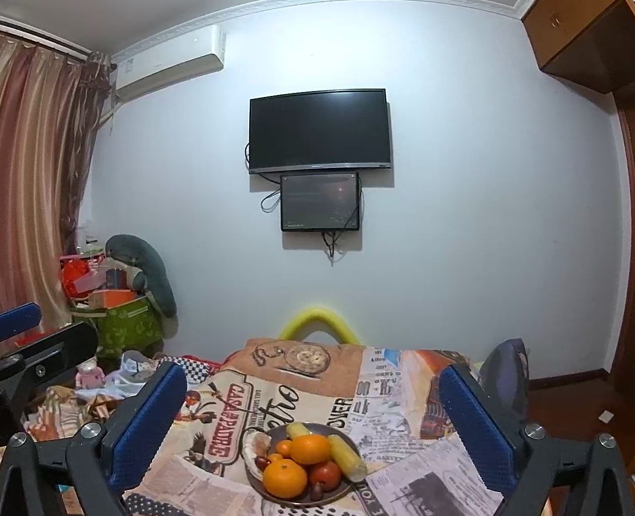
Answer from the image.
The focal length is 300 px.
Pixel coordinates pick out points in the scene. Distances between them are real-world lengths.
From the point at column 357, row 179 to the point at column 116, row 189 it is 162 cm.
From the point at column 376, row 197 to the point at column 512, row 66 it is 128 cm.
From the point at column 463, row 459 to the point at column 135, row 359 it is 93 cm.
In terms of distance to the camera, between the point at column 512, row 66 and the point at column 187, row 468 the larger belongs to the point at column 512, row 66.
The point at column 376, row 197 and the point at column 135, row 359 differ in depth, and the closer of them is the point at column 135, row 359.
